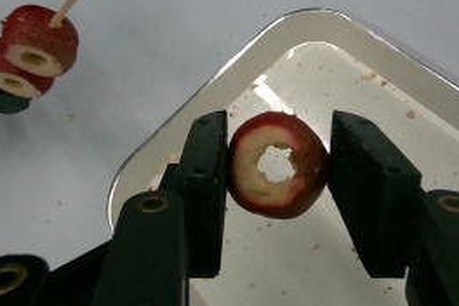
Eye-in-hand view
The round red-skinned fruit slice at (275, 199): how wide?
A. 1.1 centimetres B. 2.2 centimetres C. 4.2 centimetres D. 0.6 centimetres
B.
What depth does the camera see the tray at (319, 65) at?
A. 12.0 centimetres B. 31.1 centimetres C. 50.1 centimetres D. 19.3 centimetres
D.
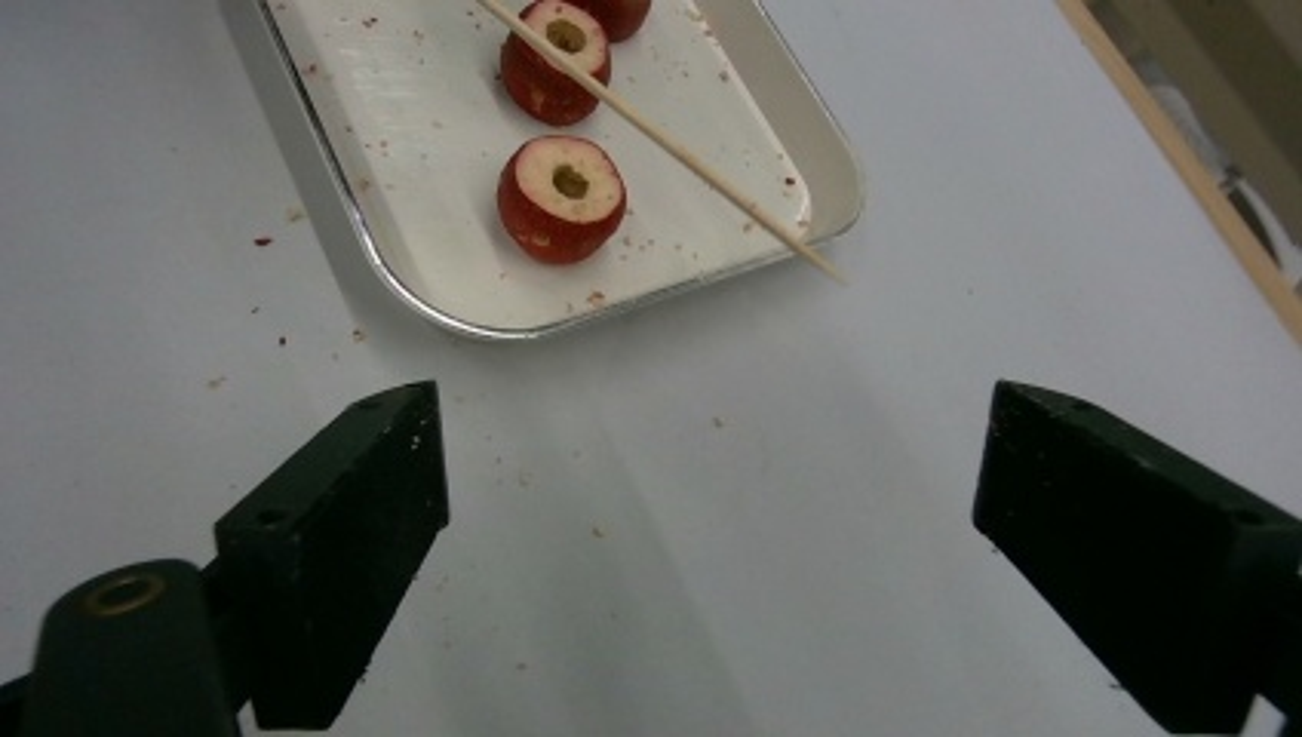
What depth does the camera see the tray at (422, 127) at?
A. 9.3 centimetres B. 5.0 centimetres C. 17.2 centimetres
C.
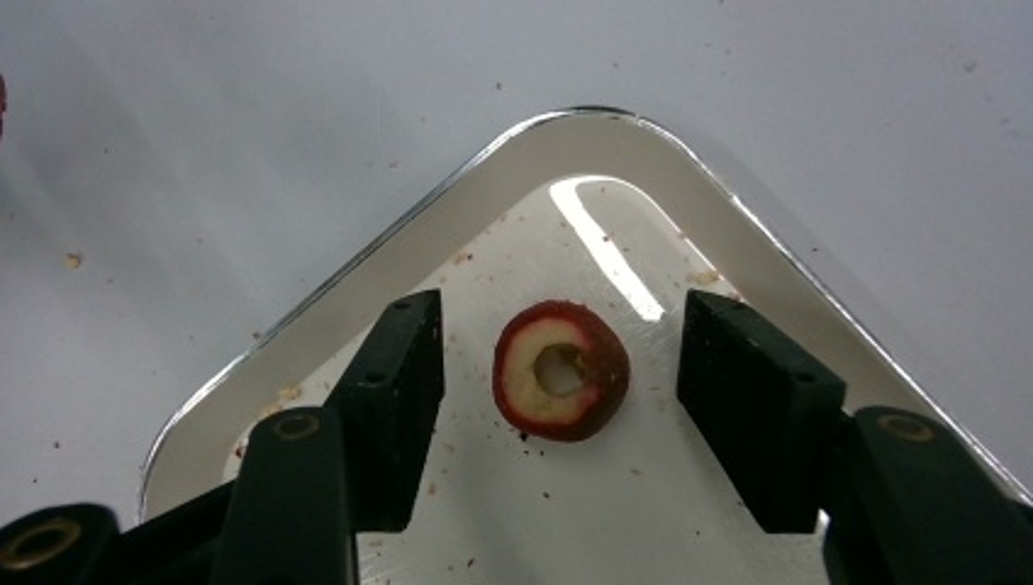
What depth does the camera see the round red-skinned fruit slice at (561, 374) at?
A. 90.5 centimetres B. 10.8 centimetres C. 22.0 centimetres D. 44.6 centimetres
B.
